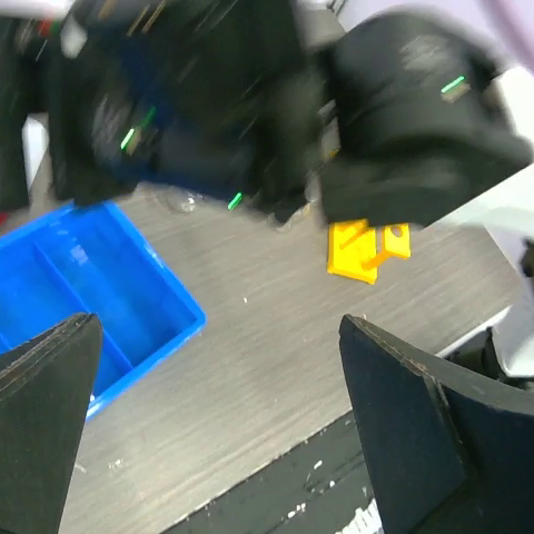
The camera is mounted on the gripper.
Query: From the wrist camera view, is the blue bin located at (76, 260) on the gripper's left side? Format: JSON
Result: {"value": true}
